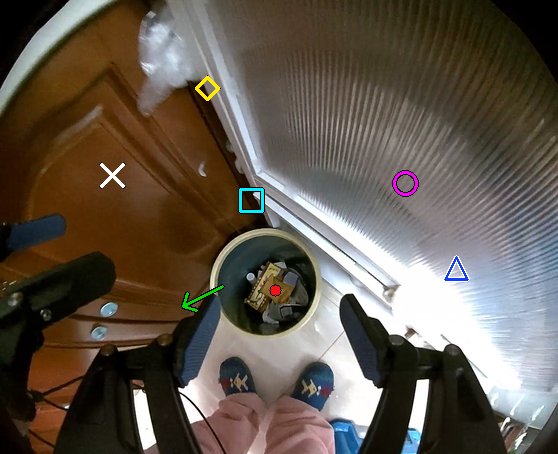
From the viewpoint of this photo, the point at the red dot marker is 56 cm away.
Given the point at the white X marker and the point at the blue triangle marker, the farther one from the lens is the point at the white X marker.
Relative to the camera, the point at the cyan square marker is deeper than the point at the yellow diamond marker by 29 cm.
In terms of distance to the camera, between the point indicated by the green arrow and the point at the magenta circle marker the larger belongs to the point indicated by the green arrow.
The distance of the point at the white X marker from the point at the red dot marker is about 46 cm.
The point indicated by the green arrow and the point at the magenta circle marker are 55 cm apart.
